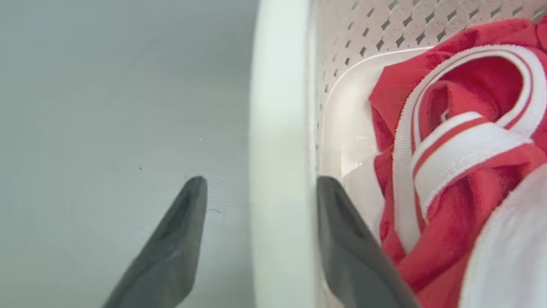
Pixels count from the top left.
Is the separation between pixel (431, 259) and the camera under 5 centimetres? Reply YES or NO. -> NO
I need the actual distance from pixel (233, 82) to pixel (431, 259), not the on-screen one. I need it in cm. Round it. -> I'd say 16 centimetres.
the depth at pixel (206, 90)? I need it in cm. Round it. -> About 24 centimetres.
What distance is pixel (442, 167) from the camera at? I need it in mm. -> Pixel (442, 167) sits about 126 millimetres away.
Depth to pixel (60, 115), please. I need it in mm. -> Around 234 millimetres.
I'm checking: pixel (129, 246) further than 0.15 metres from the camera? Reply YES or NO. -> YES
